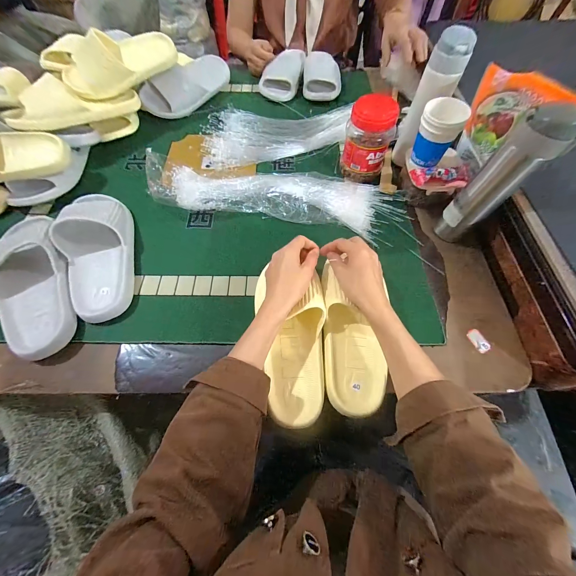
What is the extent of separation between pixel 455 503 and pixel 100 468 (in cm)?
48.1

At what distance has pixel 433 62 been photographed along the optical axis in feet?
1.52

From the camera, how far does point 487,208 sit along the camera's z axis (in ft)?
1.43

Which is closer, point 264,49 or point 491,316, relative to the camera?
point 491,316

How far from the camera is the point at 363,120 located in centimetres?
48.8

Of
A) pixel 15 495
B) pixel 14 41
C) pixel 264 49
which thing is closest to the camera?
pixel 15 495

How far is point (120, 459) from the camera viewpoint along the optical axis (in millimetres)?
390

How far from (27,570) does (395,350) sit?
0.57 metres

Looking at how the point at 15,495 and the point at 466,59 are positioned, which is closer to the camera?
the point at 15,495

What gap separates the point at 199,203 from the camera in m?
0.50

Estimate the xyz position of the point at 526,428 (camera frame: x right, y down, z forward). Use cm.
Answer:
(94.0, 55.3, 100.3)

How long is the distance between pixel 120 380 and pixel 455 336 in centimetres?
52.8

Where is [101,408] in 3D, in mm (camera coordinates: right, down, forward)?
(-326, 210, 445)

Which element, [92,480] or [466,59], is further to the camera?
[466,59]

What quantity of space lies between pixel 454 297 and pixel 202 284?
0.44 meters

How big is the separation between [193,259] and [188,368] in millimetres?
215

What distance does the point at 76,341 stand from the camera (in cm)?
40.5

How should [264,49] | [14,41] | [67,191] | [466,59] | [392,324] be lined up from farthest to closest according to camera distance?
[14,41] > [264,49] > [67,191] > [466,59] > [392,324]

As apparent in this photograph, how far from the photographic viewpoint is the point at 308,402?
1.144ft

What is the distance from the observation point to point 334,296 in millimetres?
377

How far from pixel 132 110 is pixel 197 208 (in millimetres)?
398

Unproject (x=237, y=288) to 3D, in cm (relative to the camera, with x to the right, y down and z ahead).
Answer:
(-8.9, 0.1, 45.0)

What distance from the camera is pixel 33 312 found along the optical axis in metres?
0.40
